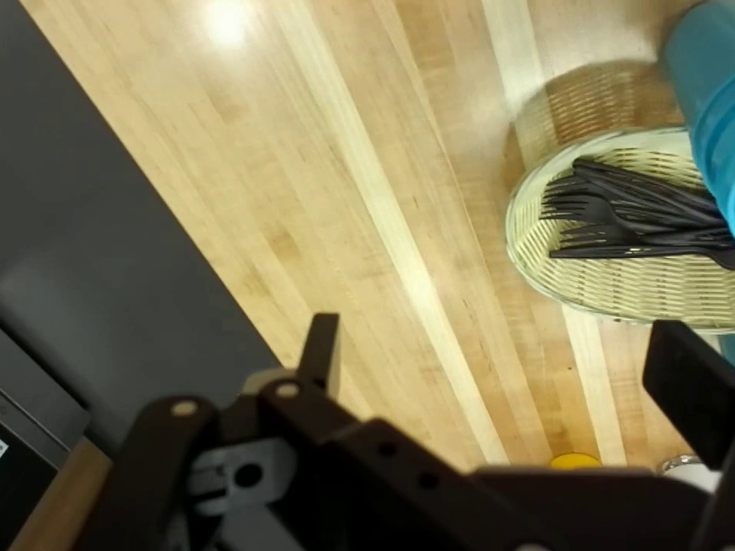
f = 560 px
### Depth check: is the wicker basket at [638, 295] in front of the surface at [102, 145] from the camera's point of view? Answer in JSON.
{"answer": true}

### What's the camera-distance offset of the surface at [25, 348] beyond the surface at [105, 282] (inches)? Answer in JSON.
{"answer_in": 14.9}

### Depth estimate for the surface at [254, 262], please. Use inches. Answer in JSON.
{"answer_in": 21.0}

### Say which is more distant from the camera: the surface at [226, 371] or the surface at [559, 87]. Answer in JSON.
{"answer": "surface at [226, 371]"}

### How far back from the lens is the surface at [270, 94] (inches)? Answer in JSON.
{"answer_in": 16.5}

